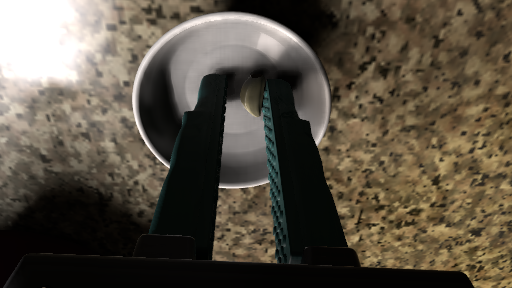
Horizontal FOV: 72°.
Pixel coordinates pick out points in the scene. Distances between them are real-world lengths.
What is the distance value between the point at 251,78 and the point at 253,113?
18 mm

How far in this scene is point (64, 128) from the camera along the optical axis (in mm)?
187

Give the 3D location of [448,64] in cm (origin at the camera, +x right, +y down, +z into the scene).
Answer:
(9.5, -3.9, 17.3)

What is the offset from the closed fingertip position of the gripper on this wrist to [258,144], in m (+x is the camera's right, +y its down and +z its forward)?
(0.006, 0.024, 0.016)

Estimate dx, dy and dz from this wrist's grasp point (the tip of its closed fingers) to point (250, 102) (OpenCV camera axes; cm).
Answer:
(0.2, 0.5, -0.3)

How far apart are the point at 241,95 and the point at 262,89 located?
1.1 centimetres

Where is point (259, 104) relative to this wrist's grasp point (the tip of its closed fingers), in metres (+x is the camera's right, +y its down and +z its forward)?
(0.007, 0.005, 0.003)

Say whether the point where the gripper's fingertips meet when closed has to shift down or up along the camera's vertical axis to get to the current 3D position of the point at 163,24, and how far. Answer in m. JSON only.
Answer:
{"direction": "up", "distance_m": 0.030}

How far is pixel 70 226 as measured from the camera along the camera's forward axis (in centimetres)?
22.8

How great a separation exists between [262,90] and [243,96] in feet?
0.03

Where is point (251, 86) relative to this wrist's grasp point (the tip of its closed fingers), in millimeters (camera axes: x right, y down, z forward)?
(3, -2, -8)

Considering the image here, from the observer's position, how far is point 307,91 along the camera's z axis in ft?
0.53

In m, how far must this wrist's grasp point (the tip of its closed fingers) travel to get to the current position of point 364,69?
0.06

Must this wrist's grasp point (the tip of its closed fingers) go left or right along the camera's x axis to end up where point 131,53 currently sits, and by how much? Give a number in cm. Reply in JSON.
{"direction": "left", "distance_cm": 5.4}

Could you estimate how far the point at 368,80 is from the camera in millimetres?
177

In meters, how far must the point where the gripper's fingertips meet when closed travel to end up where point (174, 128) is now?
0.04

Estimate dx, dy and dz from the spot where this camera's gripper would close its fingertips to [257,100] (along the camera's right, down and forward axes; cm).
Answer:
(0.6, 0.4, -0.1)

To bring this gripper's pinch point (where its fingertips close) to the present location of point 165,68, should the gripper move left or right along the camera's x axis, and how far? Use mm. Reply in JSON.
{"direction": "left", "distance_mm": 35}

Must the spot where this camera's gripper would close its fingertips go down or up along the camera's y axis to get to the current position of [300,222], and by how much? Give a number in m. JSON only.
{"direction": "down", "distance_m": 0.044}

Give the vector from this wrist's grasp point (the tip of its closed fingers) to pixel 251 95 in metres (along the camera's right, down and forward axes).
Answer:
(0.003, 0.002, -0.005)
